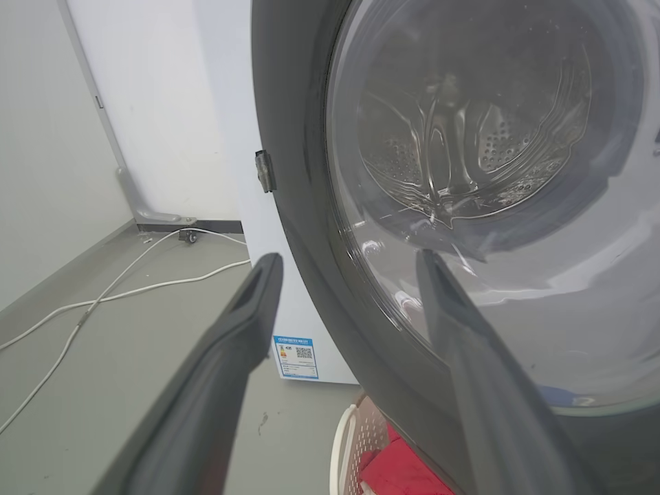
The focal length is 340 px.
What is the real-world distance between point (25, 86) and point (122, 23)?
288 millimetres

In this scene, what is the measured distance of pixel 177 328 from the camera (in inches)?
33.77

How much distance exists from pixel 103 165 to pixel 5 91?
31.1 cm

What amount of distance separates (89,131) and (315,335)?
3.128ft

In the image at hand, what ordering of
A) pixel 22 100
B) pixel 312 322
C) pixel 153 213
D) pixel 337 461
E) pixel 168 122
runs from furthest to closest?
pixel 153 213, pixel 168 122, pixel 22 100, pixel 312 322, pixel 337 461

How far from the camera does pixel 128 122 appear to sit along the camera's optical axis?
106.8cm

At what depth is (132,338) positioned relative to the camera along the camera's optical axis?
844mm

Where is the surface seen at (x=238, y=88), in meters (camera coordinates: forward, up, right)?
(0.367, 0.172, -0.099)

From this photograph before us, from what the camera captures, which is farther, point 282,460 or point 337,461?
point 282,460

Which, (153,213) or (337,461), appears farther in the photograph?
(153,213)

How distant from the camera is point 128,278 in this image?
3.469 feet

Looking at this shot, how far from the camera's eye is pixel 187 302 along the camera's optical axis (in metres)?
0.935

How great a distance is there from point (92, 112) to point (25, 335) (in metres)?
0.639

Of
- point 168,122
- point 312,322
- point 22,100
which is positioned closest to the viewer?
point 312,322

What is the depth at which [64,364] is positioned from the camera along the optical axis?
2.621 ft

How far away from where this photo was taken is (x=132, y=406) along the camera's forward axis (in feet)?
2.243

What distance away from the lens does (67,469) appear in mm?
592

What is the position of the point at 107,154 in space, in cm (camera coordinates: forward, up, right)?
(109.4, 29.1, -69.1)

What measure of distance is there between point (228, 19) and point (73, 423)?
0.752 meters

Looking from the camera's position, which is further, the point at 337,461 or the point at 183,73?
the point at 183,73

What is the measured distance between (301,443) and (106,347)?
543mm

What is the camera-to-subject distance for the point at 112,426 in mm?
651

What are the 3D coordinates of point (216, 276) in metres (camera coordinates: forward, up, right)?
(1.025, -0.085, -0.329)
